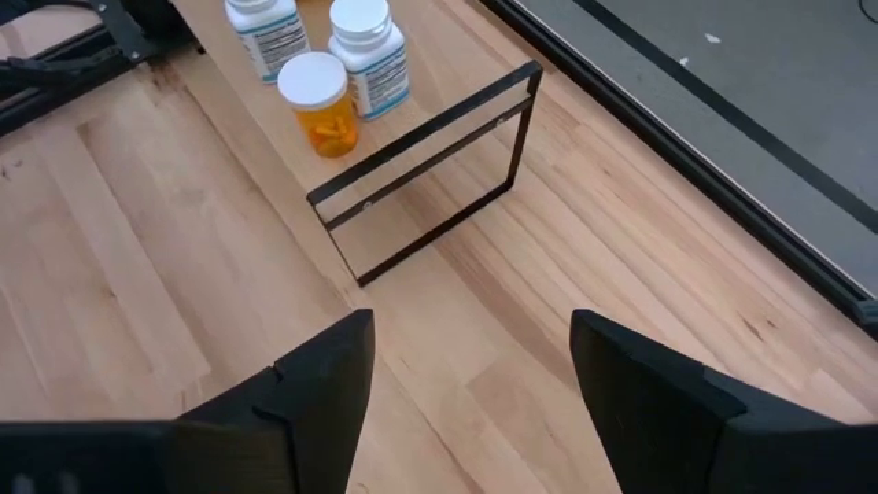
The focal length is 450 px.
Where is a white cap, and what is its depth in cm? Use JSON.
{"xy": [312, 80], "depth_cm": 29.4}
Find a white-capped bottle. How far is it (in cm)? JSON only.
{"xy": [366, 41], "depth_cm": 29.3}
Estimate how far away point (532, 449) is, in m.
0.403
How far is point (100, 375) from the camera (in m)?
0.434
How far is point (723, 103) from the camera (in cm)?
156.3
